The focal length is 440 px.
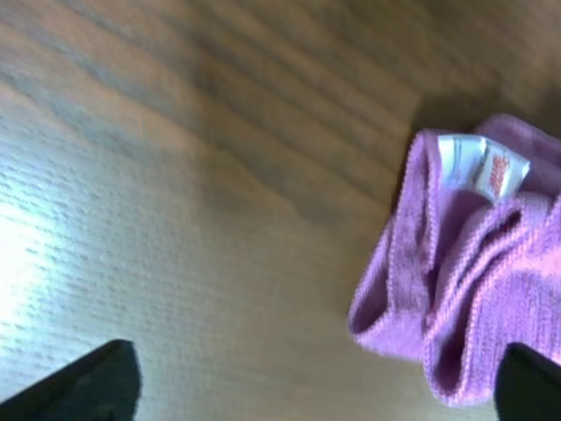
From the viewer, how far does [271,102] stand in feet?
0.549

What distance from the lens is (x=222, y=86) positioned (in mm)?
162

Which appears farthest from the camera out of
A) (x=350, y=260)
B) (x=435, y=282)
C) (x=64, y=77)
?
(x=350, y=260)

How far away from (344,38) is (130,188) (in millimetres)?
99

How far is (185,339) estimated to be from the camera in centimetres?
18.7

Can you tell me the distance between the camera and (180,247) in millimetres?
175

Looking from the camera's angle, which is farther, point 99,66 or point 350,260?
point 350,260

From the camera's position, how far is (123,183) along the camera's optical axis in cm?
16.4

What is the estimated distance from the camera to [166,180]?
0.167m

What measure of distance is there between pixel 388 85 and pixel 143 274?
0.124 meters

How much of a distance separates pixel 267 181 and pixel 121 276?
68mm

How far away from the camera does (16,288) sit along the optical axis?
0.166m

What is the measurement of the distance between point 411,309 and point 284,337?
59 mm

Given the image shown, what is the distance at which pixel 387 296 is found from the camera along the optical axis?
0.198 metres

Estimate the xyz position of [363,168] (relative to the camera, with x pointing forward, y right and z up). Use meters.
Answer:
(0.184, 0.036, 0.018)

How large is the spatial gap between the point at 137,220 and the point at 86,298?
3.6 cm

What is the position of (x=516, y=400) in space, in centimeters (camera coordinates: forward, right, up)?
(8.3, 4.7, -3.8)

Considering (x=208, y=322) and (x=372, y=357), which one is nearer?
(x=208, y=322)

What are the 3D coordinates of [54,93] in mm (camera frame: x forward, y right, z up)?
(151, -75, 39)

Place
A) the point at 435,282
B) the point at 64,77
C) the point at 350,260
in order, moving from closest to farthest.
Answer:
1. the point at 64,77
2. the point at 435,282
3. the point at 350,260

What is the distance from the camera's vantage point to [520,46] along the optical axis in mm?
184

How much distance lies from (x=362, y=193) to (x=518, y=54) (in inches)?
3.72

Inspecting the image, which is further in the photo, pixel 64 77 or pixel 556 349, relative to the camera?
pixel 556 349
